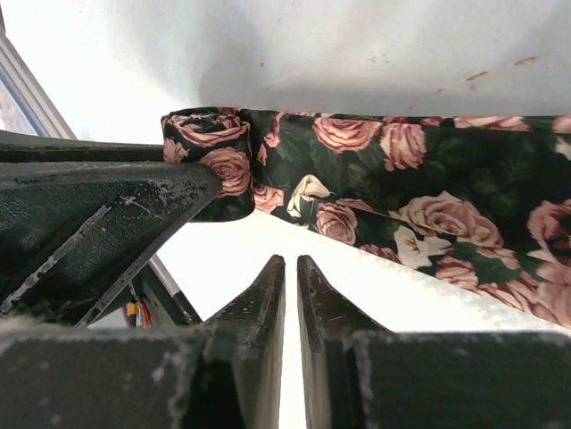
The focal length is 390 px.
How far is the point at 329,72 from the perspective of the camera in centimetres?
12.7

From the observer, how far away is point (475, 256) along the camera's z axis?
108mm

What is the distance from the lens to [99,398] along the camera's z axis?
1.28 inches

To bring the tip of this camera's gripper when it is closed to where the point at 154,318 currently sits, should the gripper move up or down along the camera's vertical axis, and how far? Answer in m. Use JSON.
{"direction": "down", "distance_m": 0.079}

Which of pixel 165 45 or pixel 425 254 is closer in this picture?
pixel 425 254

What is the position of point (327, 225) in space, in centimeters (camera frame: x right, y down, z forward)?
(1.6, 0.4, 14.7)

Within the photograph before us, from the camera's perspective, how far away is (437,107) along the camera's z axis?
4.20 inches

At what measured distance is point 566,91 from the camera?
0.085 m

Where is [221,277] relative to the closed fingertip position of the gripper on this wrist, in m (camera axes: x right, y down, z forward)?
(-0.043, 0.022, 0.100)

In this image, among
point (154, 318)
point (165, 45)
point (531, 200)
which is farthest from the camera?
point (154, 318)

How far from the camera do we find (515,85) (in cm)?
9.1

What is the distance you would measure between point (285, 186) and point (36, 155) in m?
0.089

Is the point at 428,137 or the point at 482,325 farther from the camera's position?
the point at 482,325

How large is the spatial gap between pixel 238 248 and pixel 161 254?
11.6 cm

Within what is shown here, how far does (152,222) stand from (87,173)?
0.027 metres

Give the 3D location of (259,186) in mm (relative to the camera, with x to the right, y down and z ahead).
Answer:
(-11, -12, 160)

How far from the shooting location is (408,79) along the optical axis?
109mm

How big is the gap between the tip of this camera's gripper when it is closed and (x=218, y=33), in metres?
0.097

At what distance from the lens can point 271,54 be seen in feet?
0.466

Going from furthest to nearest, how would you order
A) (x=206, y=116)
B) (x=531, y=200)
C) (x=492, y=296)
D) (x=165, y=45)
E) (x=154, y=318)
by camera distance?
1. (x=154, y=318)
2. (x=165, y=45)
3. (x=206, y=116)
4. (x=492, y=296)
5. (x=531, y=200)

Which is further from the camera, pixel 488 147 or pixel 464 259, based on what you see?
pixel 464 259

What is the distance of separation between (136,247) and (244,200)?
44 millimetres

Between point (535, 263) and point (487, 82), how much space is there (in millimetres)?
47

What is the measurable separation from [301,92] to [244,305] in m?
0.082

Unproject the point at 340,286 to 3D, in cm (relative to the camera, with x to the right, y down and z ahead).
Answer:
(1.5, 2.0, 10.5)

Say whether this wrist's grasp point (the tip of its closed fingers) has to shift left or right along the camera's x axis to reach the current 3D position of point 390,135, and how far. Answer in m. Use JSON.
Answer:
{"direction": "right", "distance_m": 0.027}

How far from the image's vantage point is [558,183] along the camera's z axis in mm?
82
